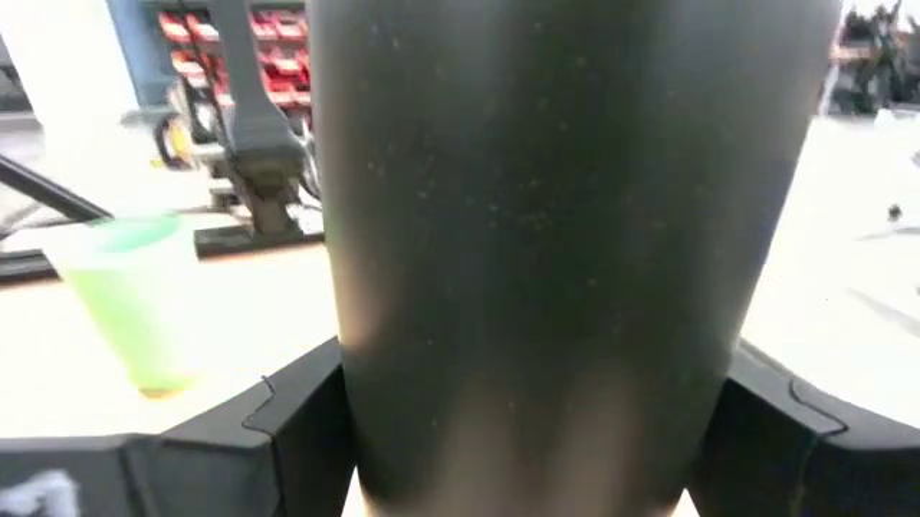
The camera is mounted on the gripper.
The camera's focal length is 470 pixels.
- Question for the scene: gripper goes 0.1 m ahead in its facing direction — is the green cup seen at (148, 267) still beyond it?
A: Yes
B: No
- A
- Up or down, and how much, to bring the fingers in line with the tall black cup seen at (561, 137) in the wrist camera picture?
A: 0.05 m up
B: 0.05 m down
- A
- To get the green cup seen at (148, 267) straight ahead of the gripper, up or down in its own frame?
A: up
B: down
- B
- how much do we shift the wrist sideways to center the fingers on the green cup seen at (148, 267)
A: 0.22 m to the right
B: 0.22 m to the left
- B
